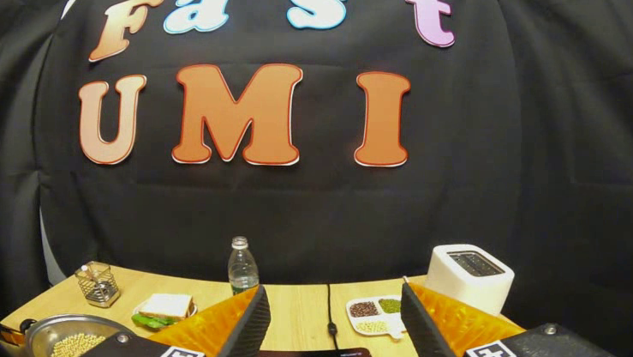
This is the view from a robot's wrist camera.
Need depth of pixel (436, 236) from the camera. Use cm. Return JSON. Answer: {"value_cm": 80.5}
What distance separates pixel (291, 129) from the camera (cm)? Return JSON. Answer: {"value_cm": 72.1}
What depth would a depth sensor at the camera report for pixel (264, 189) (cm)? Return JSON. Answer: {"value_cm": 73.3}
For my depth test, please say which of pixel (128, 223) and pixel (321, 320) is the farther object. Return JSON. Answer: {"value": "pixel (128, 223)"}
